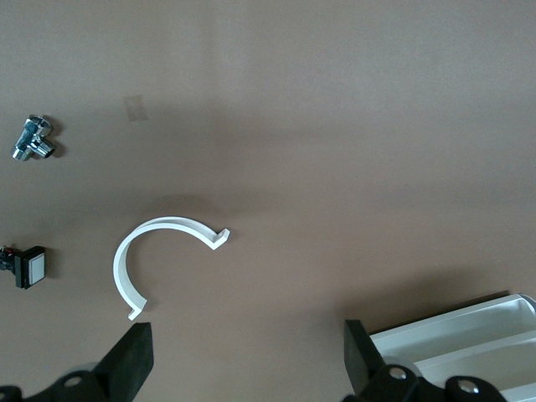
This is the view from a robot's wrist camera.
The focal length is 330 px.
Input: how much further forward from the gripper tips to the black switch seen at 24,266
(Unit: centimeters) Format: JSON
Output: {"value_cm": 26}
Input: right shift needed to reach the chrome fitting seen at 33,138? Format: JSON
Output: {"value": false}
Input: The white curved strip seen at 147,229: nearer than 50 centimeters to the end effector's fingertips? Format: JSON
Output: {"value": true}
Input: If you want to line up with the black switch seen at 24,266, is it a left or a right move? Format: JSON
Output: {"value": "left"}
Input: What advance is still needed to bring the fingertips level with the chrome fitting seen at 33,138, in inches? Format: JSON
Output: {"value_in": 9}
